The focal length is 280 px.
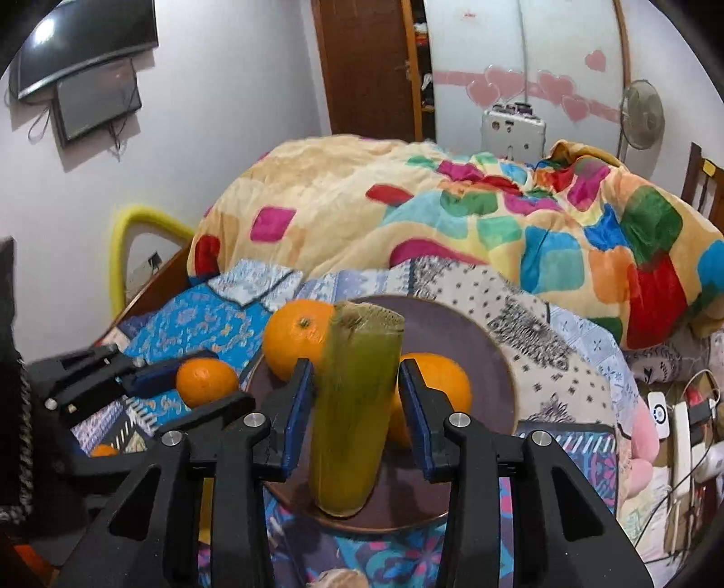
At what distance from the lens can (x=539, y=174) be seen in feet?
2.270

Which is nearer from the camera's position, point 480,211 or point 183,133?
point 480,211

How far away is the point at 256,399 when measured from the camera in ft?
0.628

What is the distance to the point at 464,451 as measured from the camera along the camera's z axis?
0.063 m

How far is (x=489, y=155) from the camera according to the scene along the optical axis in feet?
2.626

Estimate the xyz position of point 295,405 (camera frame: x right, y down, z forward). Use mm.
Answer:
(-19, 35, 86)

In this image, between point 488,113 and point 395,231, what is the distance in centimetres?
135.2

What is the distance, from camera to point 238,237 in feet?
1.833

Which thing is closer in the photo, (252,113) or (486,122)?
(486,122)

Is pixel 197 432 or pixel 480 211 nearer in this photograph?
pixel 197 432

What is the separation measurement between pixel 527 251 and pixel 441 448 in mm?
408

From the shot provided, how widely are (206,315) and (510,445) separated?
314mm

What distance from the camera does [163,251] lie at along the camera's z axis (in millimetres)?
1132

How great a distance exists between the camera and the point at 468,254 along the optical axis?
36.1cm

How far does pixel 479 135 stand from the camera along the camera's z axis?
57.53 inches

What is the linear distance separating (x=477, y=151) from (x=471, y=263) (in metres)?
1.659

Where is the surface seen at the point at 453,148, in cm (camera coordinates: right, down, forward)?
(67.0, -101.9, 159.9)
